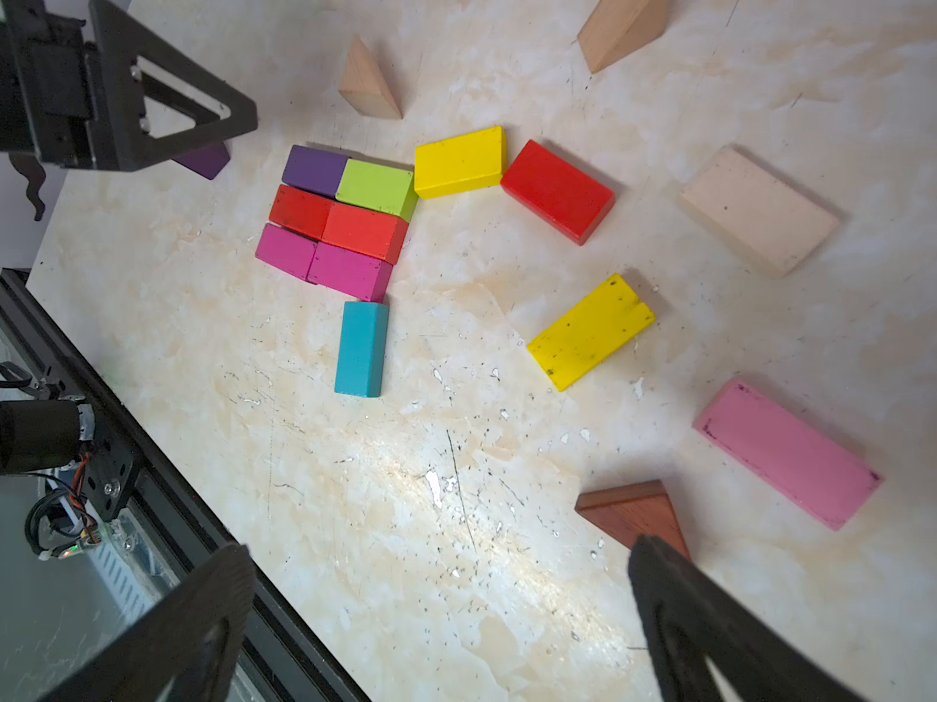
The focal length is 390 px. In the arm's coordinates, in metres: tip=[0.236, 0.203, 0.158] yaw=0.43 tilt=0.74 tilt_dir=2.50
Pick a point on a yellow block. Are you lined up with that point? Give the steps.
Yellow block: at (611, 315)
Going straight down, the gripper lands at: (544, 475)
Error right in the image: about 0.041 m
Error up in the image: about 0.081 m
Image right, in the arm's axes = (cos(yaw), sin(yaw)) = (cos(0.43), sin(0.43)) = (0.909, 0.417)
Image up, in the arm's axes = (-sin(yaw), cos(yaw)) = (-0.417, 0.909)
Move = error right * image right + error up * image up = 0.041 * (0.909, 0.417) + 0.081 * (-0.417, 0.909) = (0.003, 0.091) m
Target = tip + move = (0.236, 0.203) + (0.003, 0.091) = (0.239, 0.294) m
Distance to move = sqrt(0.003^2 + 0.091^2) = 0.091 m
Lined up (within 0.02 m)? 0.091 >= 0.02, so no
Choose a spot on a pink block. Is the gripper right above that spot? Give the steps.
Pink block: at (748, 425)
Going straight down, the gripper lands at: (544, 475)
Error right in the image: about 0.096 m
Error up in the image: about 0.029 m
Image right, in the arm's axes = (cos(yaw), sin(yaw)) = (cos(0.43), sin(0.43)) = (0.909, 0.417)
Image up, in the arm's axes = (-sin(yaw), cos(yaw)) = (-0.417, 0.909)
Move = error right * image right + error up * image up = 0.096 * (0.909, 0.417) + 0.029 * (-0.417, 0.909) = (0.075, 0.066) m
Target = tip + move = (0.236, 0.203) + (0.075, 0.066) = (0.311, 0.269) m
Distance to move = sqrt(0.075^2 + 0.066^2) = 0.100 m
Lined up (within 0.02 m)? 0.100 >= 0.02, so no
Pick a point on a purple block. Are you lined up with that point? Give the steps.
Purple block: at (314, 169)
Going straight down, the gripper lands at: (544, 475)
Error right in the image: about -0.164 m
Error up in the image: about 0.205 m
Image right, in the arm's axes = (cos(yaw), sin(yaw)) = (cos(0.43), sin(0.43)) = (0.909, 0.417)
Image up, in the arm's axes = (-sin(yaw), cos(yaw)) = (-0.417, 0.909)
Move = error right * image right + error up * image up = -0.164 * (0.909, 0.417) + 0.205 * (-0.417, 0.909) = (-0.235, 0.118) m
Target = tip + move = (0.236, 0.203) + (-0.235, 0.118) = (0.001, 0.321) m
Distance to move = sqrt((-0.235)^2 + 0.118^2) = 0.263 m
Lined up (within 0.02 m)? 0.263 >= 0.02, so no
